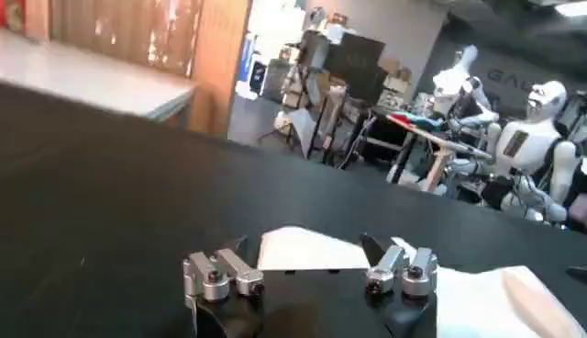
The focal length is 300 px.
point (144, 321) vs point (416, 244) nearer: point (144, 321)
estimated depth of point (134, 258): 9.7 inches
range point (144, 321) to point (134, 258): 2.5 inches
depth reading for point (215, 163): 18.5 inches
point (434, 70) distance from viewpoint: 281.0 inches
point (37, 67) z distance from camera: 26.8 inches
